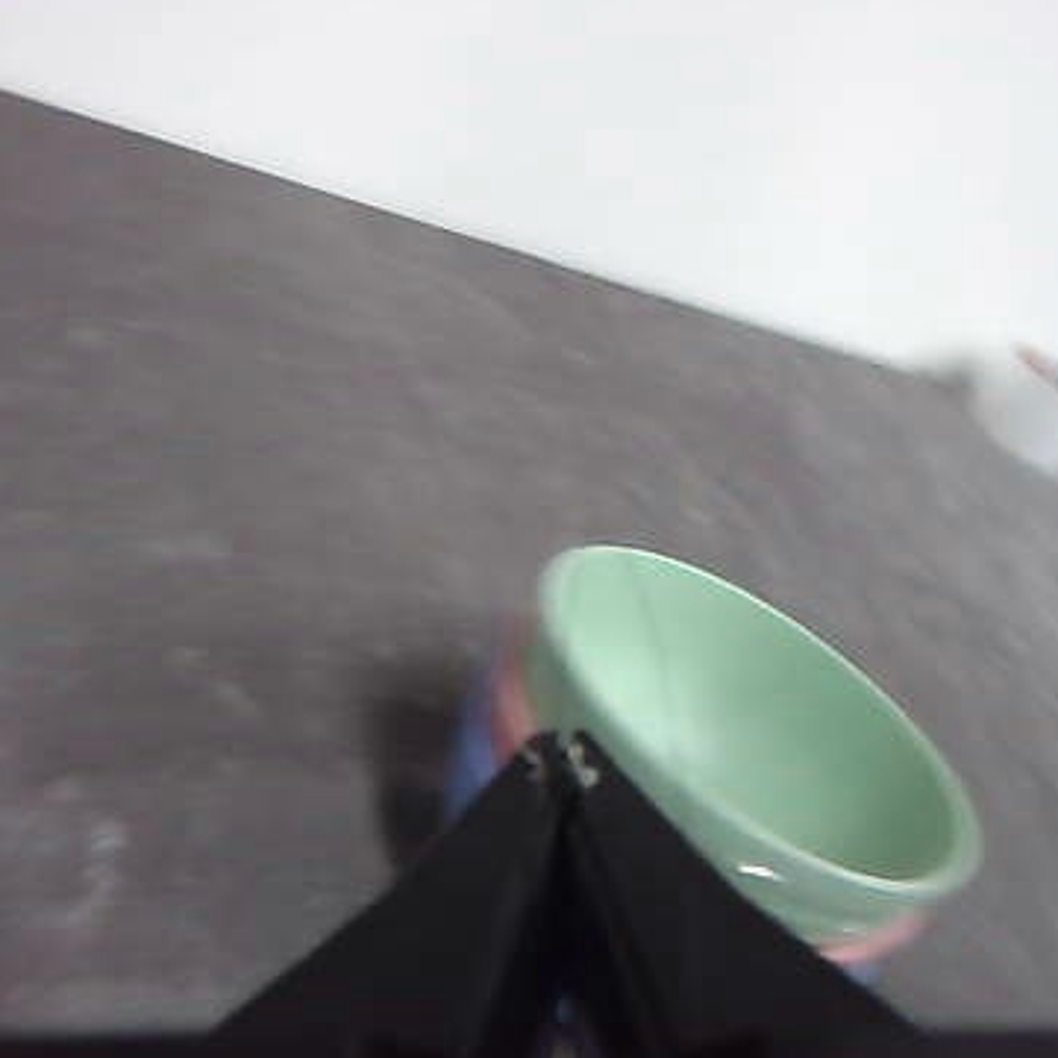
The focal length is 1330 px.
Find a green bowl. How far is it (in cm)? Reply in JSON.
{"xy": [756, 739], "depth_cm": 47.3}
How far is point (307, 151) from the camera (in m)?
0.81
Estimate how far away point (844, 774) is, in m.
0.45
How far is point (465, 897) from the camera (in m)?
0.10
